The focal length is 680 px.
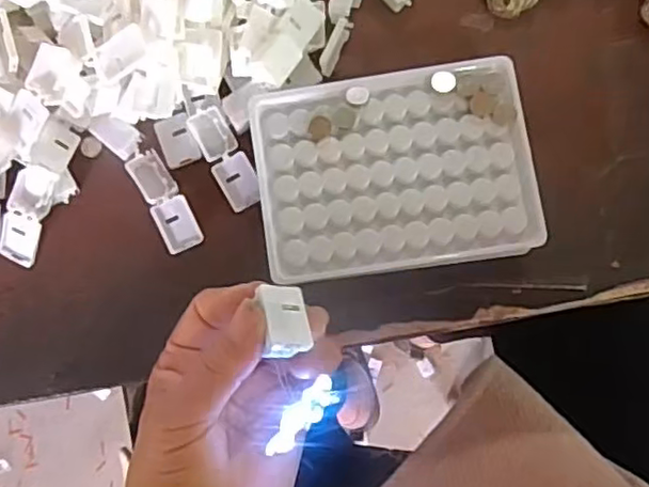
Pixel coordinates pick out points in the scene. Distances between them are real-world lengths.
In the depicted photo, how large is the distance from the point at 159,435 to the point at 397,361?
82.7 centimetres

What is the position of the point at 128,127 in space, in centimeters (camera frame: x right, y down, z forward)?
(-10.5, -6.2, 35.4)

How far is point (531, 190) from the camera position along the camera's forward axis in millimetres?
325

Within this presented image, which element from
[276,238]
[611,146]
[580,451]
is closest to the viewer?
[276,238]

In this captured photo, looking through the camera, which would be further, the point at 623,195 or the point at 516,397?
the point at 516,397

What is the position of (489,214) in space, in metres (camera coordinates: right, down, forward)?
(0.078, -0.014, 0.326)

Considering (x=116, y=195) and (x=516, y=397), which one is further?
(x=516, y=397)

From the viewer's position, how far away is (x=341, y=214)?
0.326 m

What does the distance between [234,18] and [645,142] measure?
0.222 m

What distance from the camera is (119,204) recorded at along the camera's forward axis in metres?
0.354

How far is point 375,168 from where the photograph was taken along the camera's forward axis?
33.0 centimetres

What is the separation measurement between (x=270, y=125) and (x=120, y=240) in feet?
0.335

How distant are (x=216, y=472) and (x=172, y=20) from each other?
0.207m

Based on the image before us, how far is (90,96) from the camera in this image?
0.334 metres

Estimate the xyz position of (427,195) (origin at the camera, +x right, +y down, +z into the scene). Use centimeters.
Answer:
(4.9, -2.3, 32.8)

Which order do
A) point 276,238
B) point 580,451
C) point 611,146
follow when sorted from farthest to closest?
1. point 580,451
2. point 611,146
3. point 276,238

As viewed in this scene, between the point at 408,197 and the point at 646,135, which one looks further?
the point at 646,135

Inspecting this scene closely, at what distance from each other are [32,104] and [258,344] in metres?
0.180

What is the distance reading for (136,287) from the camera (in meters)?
0.353

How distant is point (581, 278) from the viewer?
350 mm

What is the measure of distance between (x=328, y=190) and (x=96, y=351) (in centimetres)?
14.9

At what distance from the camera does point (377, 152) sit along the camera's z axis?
0.331m

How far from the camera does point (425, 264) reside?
12.92 inches
